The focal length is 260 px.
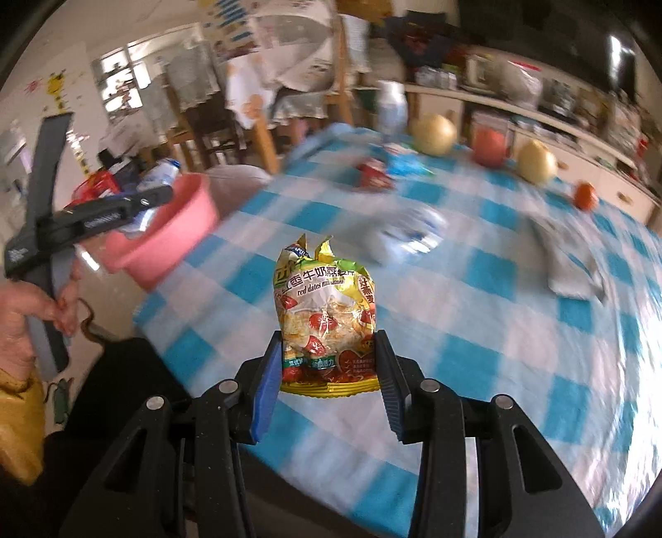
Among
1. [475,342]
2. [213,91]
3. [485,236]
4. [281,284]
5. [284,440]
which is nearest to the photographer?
[281,284]

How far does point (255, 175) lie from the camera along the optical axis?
1.404 feet

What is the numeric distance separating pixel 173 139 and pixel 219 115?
1.959 ft

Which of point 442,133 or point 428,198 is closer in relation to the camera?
point 428,198

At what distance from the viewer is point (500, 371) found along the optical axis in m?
0.161

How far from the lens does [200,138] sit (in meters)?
1.341

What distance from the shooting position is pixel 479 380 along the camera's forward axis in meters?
0.161

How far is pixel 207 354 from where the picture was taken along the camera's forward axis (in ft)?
0.682

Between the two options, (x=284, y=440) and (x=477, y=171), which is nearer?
(x=284, y=440)

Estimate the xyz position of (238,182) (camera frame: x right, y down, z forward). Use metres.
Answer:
(-0.183, -0.177, 0.446)

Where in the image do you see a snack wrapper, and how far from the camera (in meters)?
(325,323), 0.108 meters

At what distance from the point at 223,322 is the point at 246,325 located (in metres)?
0.027

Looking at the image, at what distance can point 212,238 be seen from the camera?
326 millimetres

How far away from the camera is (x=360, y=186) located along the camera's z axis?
35.8 centimetres

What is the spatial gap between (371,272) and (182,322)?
206 millimetres

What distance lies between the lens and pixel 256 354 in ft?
0.671

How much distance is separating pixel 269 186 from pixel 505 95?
1.316 meters

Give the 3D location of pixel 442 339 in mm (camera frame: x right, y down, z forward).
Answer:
(90, 54, 190)
